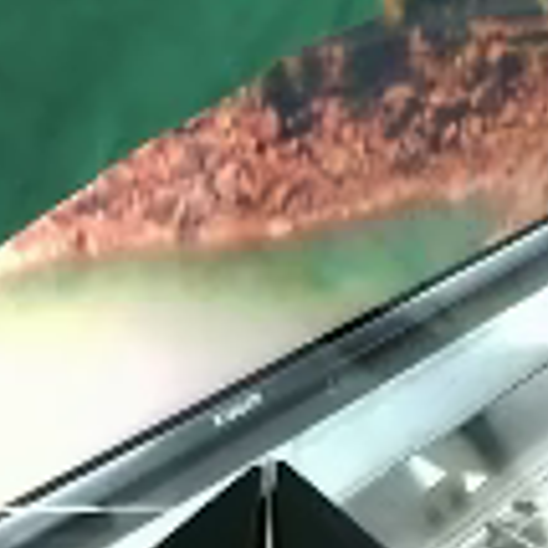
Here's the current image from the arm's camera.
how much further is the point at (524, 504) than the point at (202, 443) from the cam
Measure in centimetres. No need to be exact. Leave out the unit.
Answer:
12
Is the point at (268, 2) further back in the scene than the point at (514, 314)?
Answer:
no
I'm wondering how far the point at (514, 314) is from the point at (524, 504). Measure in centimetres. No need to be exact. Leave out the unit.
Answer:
10
